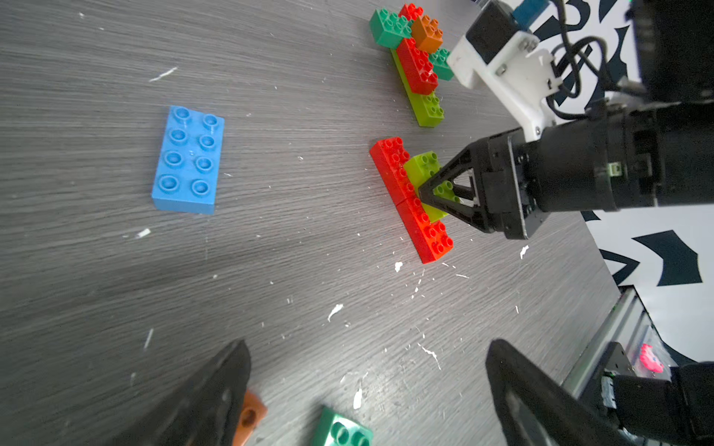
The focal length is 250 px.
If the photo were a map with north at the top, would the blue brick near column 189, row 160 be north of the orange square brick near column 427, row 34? no
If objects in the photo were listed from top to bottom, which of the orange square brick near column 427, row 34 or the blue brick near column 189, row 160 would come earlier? the orange square brick
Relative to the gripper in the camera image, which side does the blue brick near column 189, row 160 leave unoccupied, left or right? right
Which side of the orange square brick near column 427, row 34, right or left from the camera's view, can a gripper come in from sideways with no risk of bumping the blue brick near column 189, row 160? right
